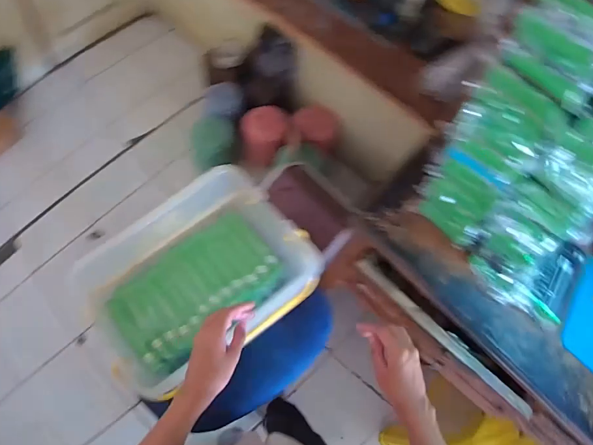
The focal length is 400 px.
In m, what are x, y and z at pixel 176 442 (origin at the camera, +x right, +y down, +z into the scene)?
(-0.135, 0.270, 0.413)

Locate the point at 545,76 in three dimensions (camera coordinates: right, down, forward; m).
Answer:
(0.269, -0.142, 0.346)

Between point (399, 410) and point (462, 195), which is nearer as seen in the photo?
point (399, 410)

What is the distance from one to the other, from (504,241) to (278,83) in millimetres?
1054

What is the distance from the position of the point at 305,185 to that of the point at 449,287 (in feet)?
1.714

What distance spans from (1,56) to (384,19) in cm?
143.0

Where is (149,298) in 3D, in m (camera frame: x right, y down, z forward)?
(-0.268, 0.147, 0.702)

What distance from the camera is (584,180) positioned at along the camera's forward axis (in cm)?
37.3

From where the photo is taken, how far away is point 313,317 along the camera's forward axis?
2.585ft

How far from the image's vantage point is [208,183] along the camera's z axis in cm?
68.2

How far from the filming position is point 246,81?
1397 millimetres

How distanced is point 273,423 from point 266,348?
41.7 centimetres

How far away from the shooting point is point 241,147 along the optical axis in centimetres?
134.7

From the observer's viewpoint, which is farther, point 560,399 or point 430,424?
point 560,399

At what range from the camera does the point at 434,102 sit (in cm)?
72.1

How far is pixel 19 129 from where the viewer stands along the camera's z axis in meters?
1.300

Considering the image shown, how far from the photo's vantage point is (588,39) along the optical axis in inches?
10.59

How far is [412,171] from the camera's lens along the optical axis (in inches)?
25.98

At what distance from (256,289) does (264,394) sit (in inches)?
9.53

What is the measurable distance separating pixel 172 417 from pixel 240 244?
0.381 meters

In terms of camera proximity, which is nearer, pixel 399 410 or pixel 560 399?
pixel 399 410
